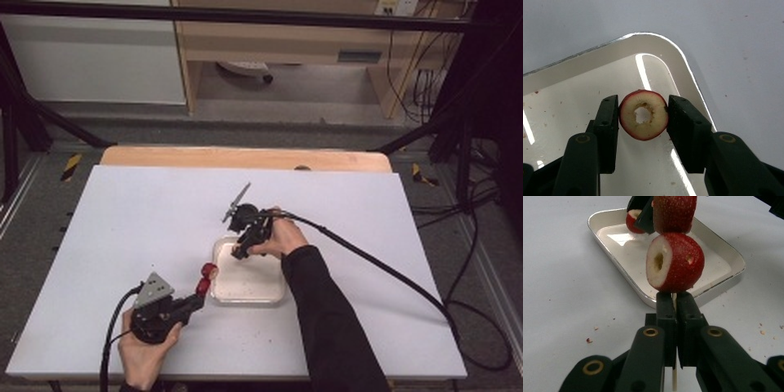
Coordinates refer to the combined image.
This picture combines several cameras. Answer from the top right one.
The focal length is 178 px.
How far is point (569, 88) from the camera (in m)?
0.136
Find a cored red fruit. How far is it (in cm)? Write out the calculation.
Position in the image: (635, 124)
Edges: (639, 89), (647, 140)
Size in the image = √((647 - 639)² + (140 - 89)²) = 52 px
Physical size ≈ 2.4 cm
Depth = focal length · physical size / size in the image = 178 · 2.4 / 52 = 8.2 cm
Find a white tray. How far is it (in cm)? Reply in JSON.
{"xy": [578, 61], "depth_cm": 12.5}
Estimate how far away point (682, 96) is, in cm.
12.9
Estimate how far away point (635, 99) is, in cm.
8.7
